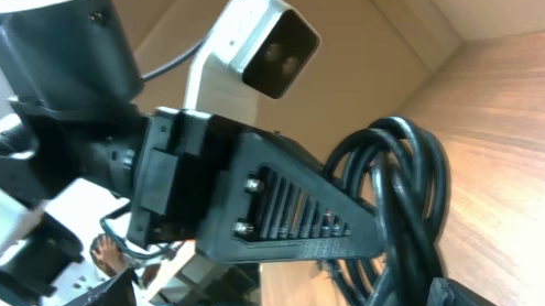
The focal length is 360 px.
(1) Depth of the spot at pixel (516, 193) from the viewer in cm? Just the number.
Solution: 44.7
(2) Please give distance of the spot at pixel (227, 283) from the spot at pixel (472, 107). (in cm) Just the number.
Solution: 217.8
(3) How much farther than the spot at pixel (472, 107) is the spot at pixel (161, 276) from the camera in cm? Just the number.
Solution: 160.0
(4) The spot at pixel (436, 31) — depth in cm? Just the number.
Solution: 89.0
